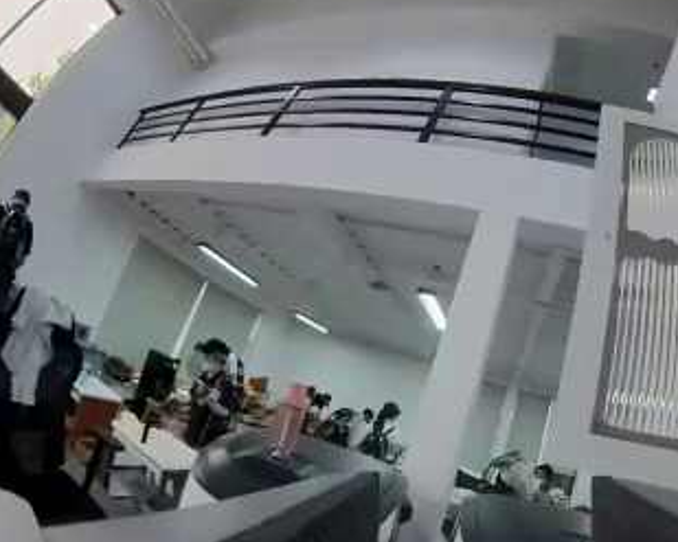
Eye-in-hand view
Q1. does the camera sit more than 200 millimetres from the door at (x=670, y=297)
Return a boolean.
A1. True

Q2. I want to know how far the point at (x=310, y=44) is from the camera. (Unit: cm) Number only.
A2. 409.5

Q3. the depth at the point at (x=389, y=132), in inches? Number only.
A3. 100.6

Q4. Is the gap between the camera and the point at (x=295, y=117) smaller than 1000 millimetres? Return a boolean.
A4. False

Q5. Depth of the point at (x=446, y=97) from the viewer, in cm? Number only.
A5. 242.9

